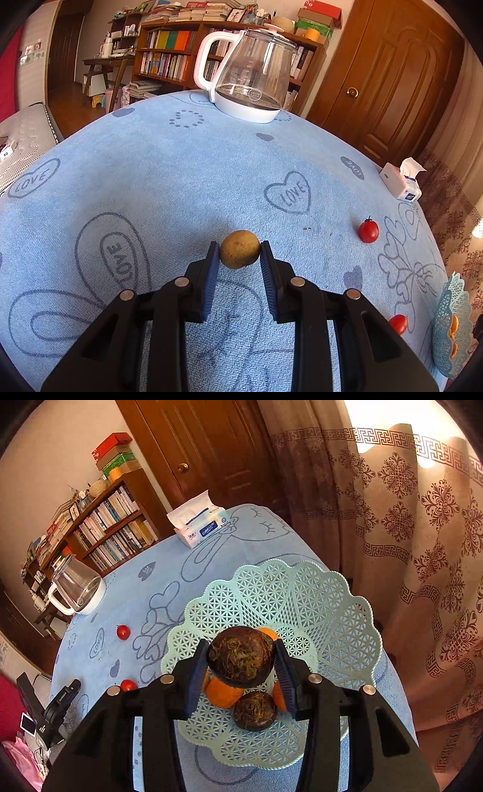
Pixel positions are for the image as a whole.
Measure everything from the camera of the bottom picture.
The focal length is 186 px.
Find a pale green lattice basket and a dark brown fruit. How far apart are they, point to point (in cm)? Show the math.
Pale green lattice basket: at (332, 611), depth ≈ 18.1 cm
Dark brown fruit: at (240, 656), depth ≈ 10.1 cm
Offset in the image plane ≈ 10.0 cm
Depth offset = 18.1 − 10.1 = 8.0 cm
Distance = √(offset in the image plane² + depth offset²) = √(10.0² + 8.0²) = 12.8 cm
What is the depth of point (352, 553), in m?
0.83
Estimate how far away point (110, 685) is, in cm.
24.9
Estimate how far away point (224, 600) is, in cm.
23.9
